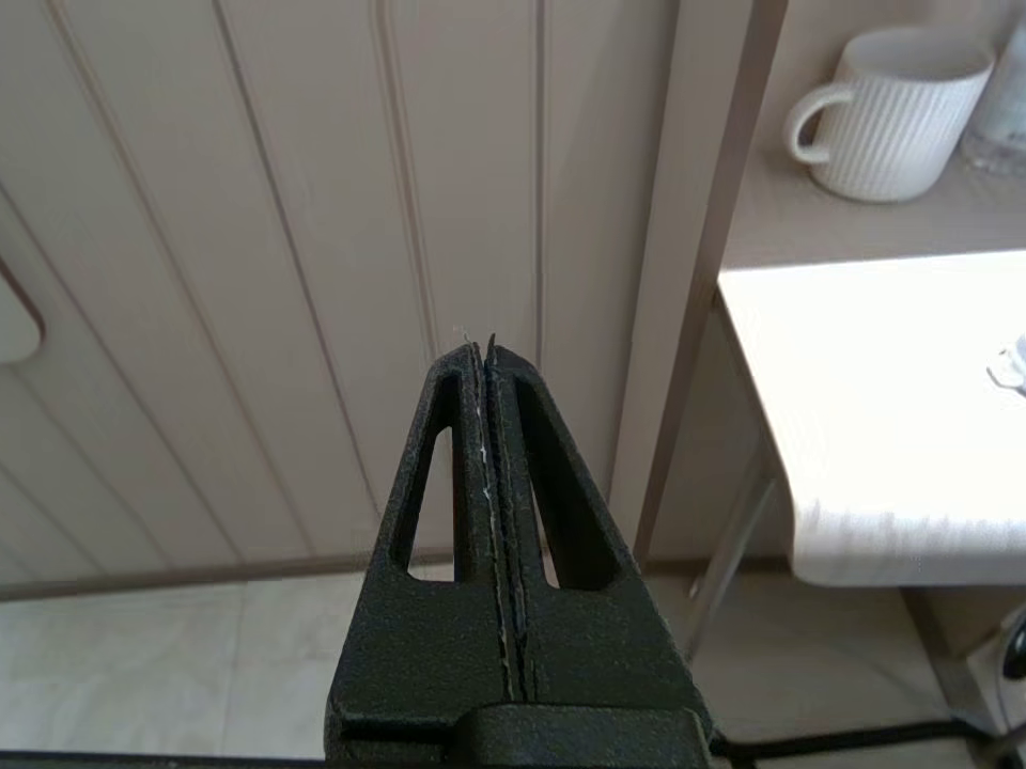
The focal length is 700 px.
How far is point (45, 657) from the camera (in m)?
1.14
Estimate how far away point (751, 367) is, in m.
0.43
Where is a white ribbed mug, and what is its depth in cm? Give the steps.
Pixel: (901, 94)
Endpoints: (834, 80), (956, 141)
Size in pixels = sqrt((956 - 834)**2 + (141 - 80)**2) = 136 px
Real size ~ 9.5 cm
Depth = focal length * real size / size in pixels = 700 * 9.5 / 136 = 48.9 cm
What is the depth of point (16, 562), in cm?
112.6
